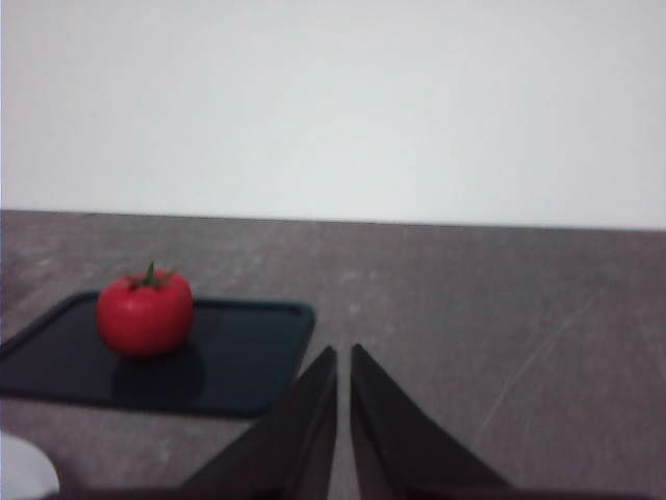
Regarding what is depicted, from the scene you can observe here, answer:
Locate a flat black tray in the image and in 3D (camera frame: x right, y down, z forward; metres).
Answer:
[240, 359], at (-0.086, 0.096, 0.404)

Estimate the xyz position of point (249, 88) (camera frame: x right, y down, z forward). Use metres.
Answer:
(-0.134, -0.234, 0.686)

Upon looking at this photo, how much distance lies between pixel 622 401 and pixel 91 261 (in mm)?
600

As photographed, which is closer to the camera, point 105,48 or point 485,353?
point 485,353

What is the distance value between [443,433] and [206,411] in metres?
0.30

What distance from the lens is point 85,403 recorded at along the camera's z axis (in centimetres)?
35.9

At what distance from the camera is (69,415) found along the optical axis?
1.152 feet

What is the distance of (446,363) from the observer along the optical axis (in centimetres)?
40.3

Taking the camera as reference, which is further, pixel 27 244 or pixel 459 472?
pixel 27 244

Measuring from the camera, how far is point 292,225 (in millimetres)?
728

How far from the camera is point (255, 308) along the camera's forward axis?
484 mm

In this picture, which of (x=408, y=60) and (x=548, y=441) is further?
(x=408, y=60)

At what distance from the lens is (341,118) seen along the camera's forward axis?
68.5 centimetres

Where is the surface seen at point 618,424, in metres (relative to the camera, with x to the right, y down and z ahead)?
(0.198, 0.125, 0.335)

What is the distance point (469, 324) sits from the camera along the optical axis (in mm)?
460

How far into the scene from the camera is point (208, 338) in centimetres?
43.7

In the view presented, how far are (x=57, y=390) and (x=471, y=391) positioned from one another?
1.056 ft

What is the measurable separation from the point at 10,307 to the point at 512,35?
2.231 ft

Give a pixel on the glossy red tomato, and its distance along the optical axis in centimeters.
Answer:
(144, 309), 37.8 centimeters
